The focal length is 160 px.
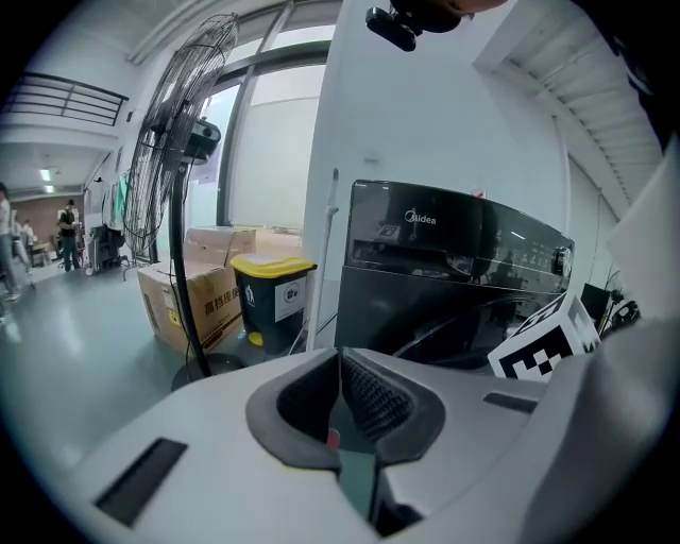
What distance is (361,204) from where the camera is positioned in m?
0.231

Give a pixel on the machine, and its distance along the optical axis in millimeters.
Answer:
(446, 266), 221 millimeters

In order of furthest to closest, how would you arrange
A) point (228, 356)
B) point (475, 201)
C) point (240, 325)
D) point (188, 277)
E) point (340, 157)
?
point (240, 325) → point (340, 157) → point (228, 356) → point (188, 277) → point (475, 201)

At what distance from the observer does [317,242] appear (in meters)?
1.029

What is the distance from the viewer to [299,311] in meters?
0.987

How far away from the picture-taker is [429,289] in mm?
232

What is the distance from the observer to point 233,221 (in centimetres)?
141.8

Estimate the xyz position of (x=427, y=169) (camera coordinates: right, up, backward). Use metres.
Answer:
(0.566, 0.629, -0.848)

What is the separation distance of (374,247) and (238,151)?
1842mm

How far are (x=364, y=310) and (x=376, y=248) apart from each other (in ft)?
0.348

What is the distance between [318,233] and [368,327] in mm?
833

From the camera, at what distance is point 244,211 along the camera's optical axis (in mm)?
1380

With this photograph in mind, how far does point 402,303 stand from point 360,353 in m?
0.174

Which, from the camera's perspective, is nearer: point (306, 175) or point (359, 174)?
point (359, 174)

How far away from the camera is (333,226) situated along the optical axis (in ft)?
3.286

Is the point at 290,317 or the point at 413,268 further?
the point at 290,317

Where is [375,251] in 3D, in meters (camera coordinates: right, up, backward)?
(0.057, 0.026, -0.240)

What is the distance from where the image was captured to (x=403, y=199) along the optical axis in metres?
0.217
